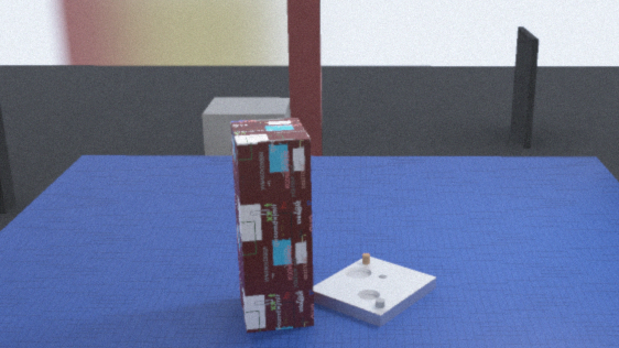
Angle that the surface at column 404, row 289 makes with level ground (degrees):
0°
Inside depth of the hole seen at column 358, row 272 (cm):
0.5 cm
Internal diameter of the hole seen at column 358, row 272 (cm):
3.5 cm
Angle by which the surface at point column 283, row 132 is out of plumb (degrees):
90°
